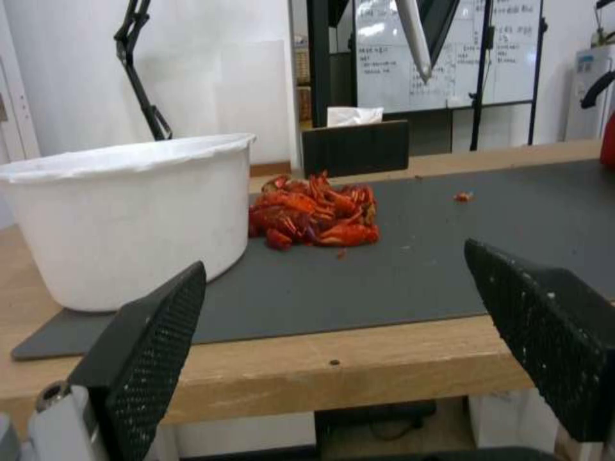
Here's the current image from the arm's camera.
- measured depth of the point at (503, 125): 2.679 m
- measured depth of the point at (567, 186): 0.467 m
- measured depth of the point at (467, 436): 1.070 m
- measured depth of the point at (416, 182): 0.566 m
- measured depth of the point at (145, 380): 0.078 m
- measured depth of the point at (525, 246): 0.299 m
